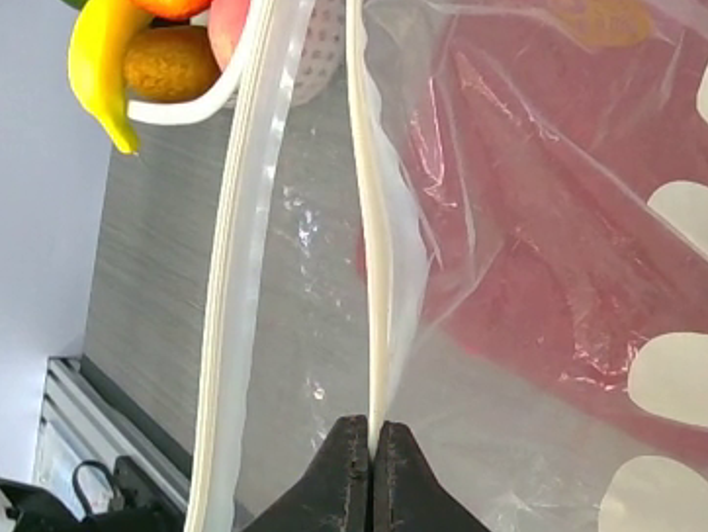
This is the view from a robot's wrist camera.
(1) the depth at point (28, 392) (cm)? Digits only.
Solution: 85.9
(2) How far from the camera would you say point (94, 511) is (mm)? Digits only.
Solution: 742
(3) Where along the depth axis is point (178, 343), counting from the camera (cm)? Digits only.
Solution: 64.7
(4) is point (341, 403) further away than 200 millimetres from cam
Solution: yep
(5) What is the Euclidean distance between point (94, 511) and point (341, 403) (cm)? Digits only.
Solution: 39.1
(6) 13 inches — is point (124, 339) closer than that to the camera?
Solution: nope
